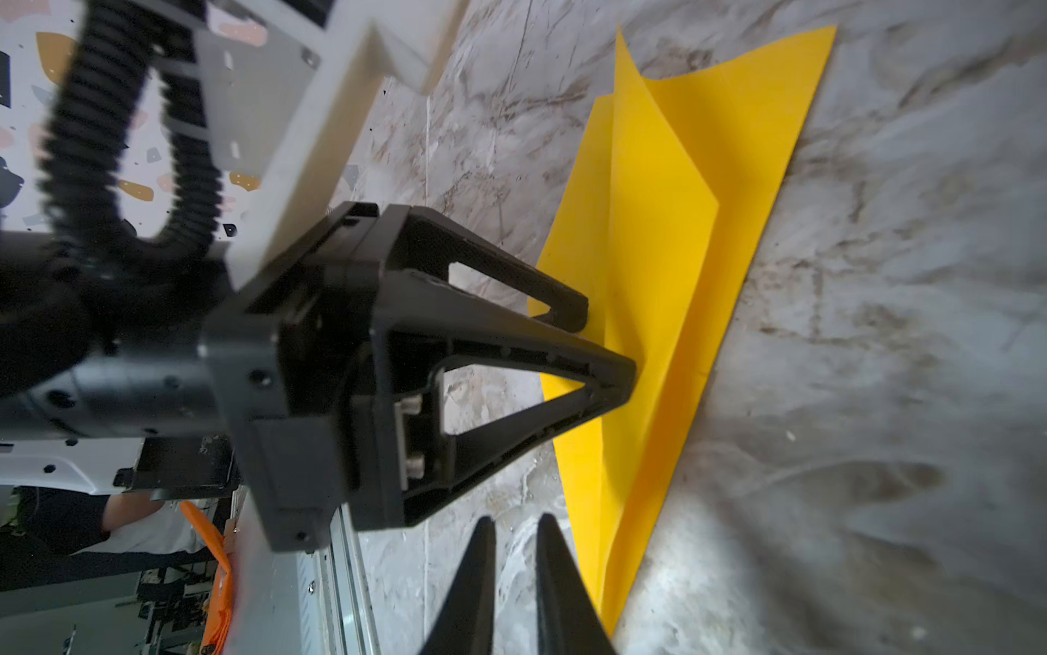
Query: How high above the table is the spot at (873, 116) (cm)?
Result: 0.0 cm.
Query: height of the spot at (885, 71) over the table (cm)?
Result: 0.0 cm.
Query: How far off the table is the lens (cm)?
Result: 12.2 cm.
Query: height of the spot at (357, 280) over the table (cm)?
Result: 9.7 cm.
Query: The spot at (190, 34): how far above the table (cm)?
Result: 13.7 cm.
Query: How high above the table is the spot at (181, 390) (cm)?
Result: 12.4 cm.
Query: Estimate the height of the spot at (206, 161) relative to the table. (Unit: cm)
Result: 13.0 cm.
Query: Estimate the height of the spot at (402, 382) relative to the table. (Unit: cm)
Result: 8.6 cm.
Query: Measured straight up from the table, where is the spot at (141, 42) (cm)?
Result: 14.3 cm.
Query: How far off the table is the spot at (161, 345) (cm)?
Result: 12.9 cm.
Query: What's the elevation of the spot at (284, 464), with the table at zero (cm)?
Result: 10.4 cm.
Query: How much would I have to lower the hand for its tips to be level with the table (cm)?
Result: 5.3 cm.
